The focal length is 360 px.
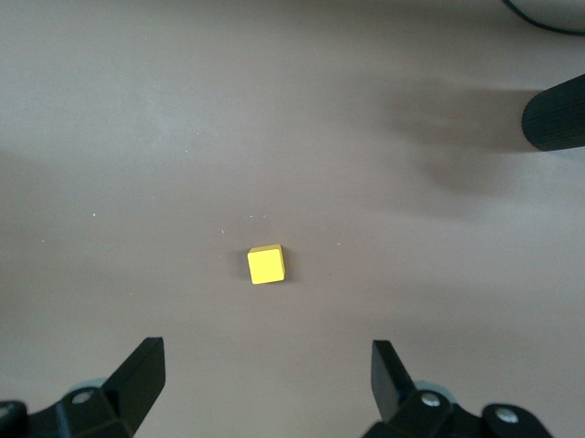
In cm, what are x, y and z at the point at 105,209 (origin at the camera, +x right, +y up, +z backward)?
(-31.8, 1.9, -59.0)

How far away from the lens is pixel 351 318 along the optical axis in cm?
59.7

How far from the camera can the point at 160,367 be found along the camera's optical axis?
0.479 feet

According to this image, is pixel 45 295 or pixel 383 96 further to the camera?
pixel 45 295

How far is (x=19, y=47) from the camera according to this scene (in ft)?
1.857

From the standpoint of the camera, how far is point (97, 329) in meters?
0.612

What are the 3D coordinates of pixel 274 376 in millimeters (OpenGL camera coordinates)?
(-35, -271, -611)

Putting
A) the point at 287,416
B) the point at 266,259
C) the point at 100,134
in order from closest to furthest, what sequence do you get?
the point at 266,259, the point at 100,134, the point at 287,416

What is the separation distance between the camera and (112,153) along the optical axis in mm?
580

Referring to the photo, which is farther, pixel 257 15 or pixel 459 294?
pixel 459 294

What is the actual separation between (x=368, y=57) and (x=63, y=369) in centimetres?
74.3

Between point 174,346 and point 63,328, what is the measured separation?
19.8 centimetres

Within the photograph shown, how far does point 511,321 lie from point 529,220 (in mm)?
172

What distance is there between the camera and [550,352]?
59.2 centimetres

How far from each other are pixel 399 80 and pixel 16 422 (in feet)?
1.924

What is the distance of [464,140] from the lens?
561 millimetres

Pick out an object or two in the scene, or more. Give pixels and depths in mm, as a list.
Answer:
- block (268, 265): 543 mm

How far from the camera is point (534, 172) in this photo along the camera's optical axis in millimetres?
563
